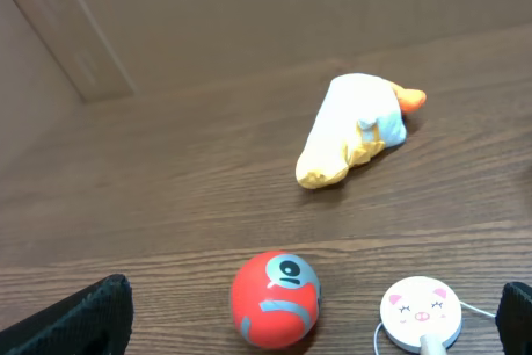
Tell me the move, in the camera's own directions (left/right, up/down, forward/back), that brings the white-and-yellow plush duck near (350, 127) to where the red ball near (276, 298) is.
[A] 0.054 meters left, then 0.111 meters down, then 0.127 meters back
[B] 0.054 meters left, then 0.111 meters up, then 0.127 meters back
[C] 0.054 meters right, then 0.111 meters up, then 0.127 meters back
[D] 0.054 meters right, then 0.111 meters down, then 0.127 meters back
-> [A] 0.054 meters left, then 0.111 meters down, then 0.127 meters back
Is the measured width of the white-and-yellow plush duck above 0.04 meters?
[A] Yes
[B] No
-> [A] Yes
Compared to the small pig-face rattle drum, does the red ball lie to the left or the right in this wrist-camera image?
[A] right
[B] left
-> [B] left
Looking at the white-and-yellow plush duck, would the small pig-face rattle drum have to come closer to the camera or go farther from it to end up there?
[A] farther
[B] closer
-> [A] farther
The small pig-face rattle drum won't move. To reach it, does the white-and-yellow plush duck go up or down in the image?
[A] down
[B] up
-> [A] down
